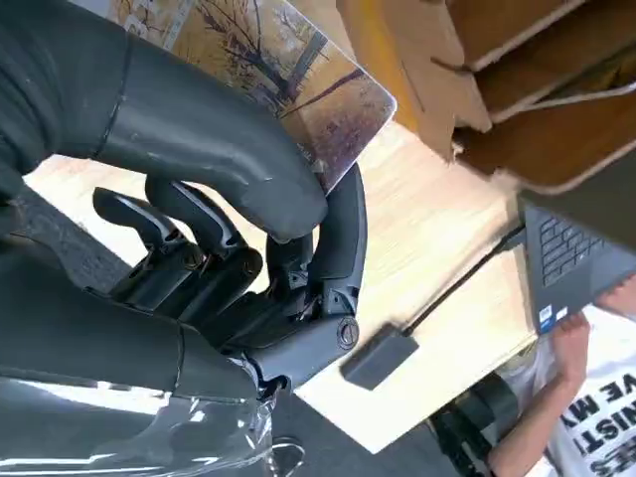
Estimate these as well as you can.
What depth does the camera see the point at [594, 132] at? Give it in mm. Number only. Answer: 174
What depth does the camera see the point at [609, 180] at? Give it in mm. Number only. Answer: 324
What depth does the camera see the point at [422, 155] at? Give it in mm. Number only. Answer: 310
